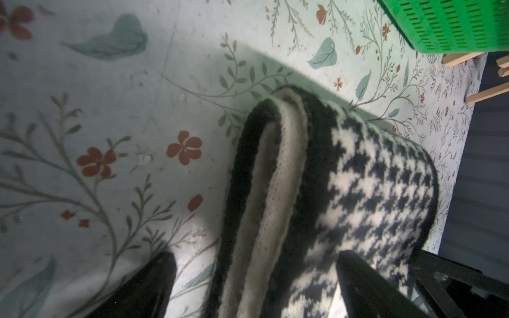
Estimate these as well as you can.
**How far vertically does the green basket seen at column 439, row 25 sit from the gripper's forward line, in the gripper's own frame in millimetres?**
Up: 114 mm.

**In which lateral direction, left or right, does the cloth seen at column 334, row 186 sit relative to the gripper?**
Right.

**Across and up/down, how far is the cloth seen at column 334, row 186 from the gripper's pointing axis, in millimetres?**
Right: 38 mm and up: 39 mm.

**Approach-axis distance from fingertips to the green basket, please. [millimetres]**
126 mm.

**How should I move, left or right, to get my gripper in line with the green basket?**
Right.

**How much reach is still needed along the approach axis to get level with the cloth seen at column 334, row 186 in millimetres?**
7 mm.

